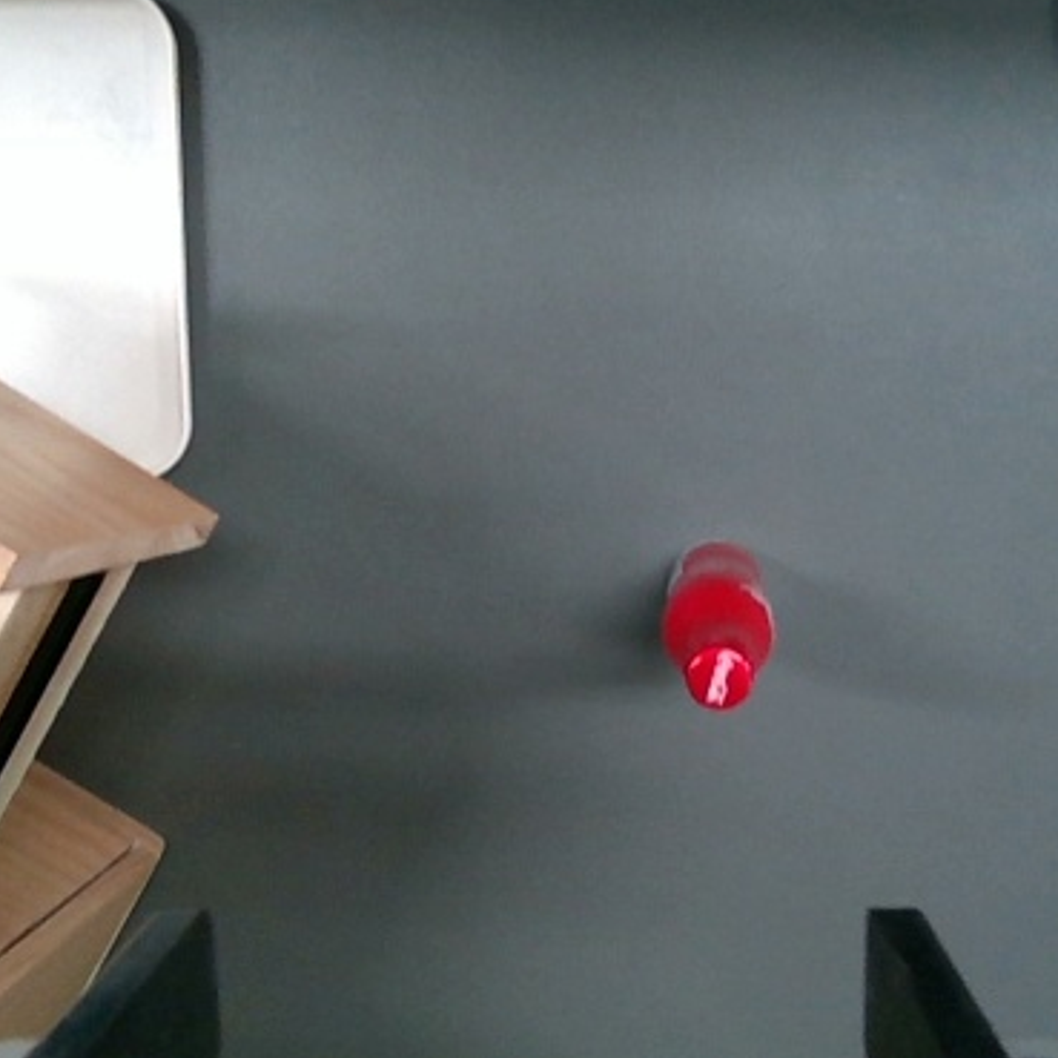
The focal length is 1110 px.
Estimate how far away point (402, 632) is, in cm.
64.5
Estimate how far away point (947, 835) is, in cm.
63.9
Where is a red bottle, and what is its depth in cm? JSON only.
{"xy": [715, 620], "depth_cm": 47.4}
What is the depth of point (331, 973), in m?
0.688
